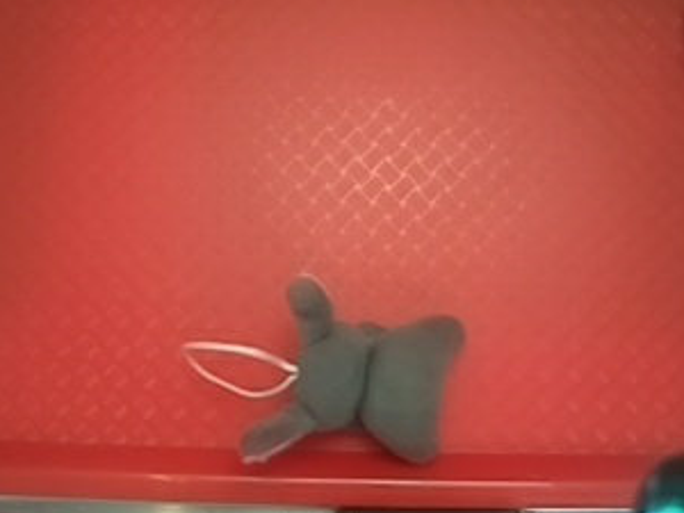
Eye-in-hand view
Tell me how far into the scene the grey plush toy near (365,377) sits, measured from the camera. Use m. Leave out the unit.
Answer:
0.28
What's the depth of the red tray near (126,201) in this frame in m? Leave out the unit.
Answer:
0.31
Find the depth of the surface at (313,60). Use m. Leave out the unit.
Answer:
0.31
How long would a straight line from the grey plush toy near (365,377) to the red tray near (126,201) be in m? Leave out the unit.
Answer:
0.12
